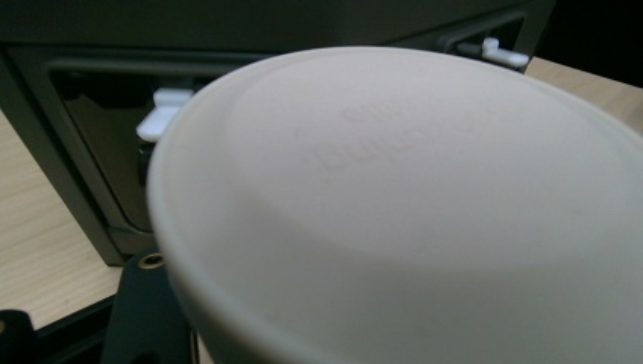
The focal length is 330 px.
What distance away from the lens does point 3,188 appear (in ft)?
0.63
